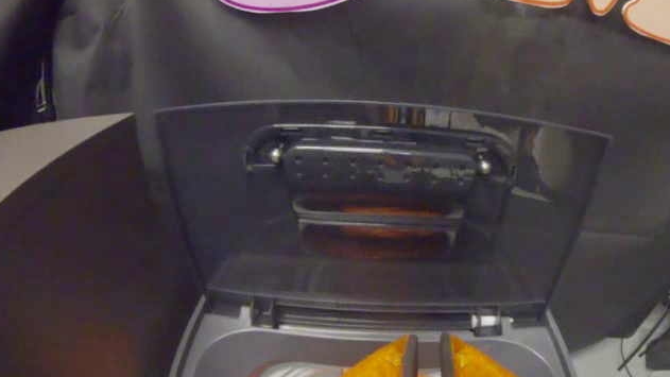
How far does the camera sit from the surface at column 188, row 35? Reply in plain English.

Depth: 42.9 centimetres.

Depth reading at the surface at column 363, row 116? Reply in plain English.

I'd say 22.4 centimetres.

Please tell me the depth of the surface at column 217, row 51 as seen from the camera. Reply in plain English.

The surface at column 217, row 51 sits about 43.6 centimetres away.

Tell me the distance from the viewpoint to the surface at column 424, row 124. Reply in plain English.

The depth is 22.1 centimetres.

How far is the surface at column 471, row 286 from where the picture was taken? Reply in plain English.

Somewhere near 28.7 centimetres.

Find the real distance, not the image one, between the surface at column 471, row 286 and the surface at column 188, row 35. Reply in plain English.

I'd say 51.7 centimetres.

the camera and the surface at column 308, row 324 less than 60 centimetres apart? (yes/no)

Yes

